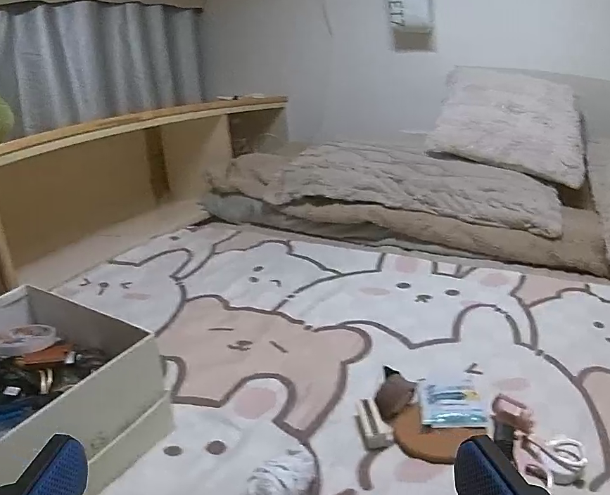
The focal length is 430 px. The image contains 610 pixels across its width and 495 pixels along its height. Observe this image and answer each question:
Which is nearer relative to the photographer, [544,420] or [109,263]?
[544,420]

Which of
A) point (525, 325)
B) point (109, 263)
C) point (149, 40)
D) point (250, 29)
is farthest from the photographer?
point (250, 29)

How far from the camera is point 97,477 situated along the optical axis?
0.321 meters

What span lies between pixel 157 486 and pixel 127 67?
1214 millimetres

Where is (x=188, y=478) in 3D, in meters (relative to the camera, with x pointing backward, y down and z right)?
(-0.351, 0.212, -0.107)

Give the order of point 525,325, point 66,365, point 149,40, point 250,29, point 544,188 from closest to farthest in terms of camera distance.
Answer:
point 66,365 → point 525,325 → point 544,188 → point 149,40 → point 250,29

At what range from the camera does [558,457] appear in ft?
1.043

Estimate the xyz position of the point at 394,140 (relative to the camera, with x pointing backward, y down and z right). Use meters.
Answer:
(-1.090, -0.279, 0.231)

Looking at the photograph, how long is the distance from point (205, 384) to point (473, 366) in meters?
0.334

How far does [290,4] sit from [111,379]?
133.6cm

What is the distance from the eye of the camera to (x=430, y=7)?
3.628 ft

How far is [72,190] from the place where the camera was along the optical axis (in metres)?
0.999

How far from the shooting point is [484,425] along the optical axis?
0.385 meters

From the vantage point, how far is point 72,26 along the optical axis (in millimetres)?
976

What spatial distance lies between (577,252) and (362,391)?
22.70 inches

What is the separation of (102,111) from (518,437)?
1244 mm

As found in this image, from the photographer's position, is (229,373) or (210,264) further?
(210,264)

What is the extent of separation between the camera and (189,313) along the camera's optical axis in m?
0.667

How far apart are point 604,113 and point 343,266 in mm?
890

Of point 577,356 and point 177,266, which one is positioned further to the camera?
point 177,266

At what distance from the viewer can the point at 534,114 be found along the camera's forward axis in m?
0.903

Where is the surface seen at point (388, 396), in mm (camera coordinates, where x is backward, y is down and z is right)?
(-419, 150, 87)

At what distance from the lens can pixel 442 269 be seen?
30.76 inches
